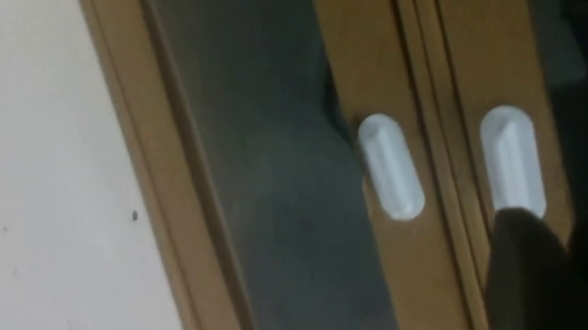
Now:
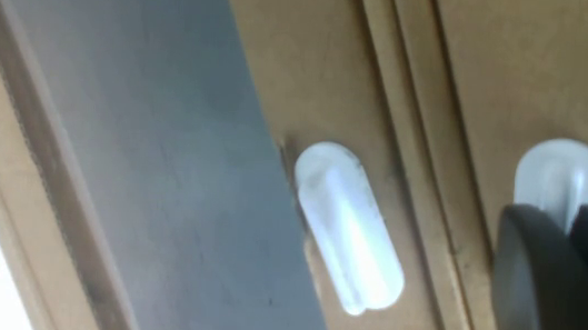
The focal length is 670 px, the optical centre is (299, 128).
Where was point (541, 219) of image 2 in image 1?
on the gripper
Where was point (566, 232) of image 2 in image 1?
on the gripper
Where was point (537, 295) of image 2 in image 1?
on the gripper
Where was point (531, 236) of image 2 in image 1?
on the gripper
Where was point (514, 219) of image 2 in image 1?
on the gripper
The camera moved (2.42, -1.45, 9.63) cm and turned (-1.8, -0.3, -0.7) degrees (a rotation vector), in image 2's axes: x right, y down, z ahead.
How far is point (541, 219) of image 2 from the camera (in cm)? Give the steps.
Same point in image 1: it moves with the camera, so can't triangulate
Depth ≈ 10.7 cm
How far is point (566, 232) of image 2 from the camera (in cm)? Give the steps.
Same point in image 1: it moves with the camera, so can't triangulate
Depth ≈ 10.6 cm
